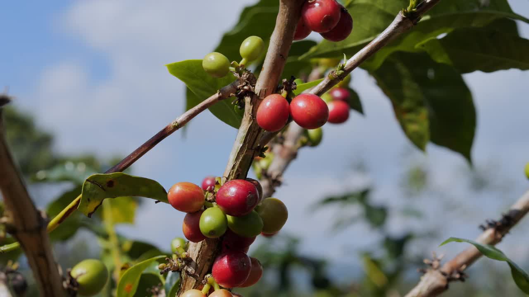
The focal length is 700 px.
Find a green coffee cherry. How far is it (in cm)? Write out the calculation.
Position in the image: (90, 276)
Edges: (88, 295), (91, 259)
Apparent size = sqrt((91 - 88)**2 + (295 - 259)**2) = 36 px
Physical size ~ 1.5 cm
Depth = focal length * physical size / apparent size = 700 * 1.5 / 36 = 29.2 cm
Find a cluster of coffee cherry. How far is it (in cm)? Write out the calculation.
Position in the image: (227, 225)
Edges: (215, 177), (241, 286)
Apparent size = sqrt((241 - 215)**2 + (286 - 177)**2) = 112 px
Physical size ~ 3.9 cm
Depth = focal length * physical size / apparent size = 700 * 3.9 / 112 = 24.4 cm
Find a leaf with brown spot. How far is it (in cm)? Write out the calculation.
Position in the image: (117, 189)
Edges: (82, 193), (163, 187)
Apparent size = sqrt((163 - 82)**2 + (193 - 187)**2) = 81 px
Physical size ~ 2.8 cm
Depth = focal length * physical size / apparent size = 700 * 2.8 / 81 = 24.2 cm
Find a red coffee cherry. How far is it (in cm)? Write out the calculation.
Position in the image: (237, 197)
Edges: (215, 200), (258, 195)
Apparent size = sqrt((258 - 215)**2 + (200 - 195)**2) = 43 px
Physical size ~ 1.5 cm
Depth = focal length * physical size / apparent size = 700 * 1.5 / 43 = 24.4 cm
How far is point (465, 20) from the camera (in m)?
0.336
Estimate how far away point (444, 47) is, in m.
0.335
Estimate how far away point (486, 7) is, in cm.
33.4
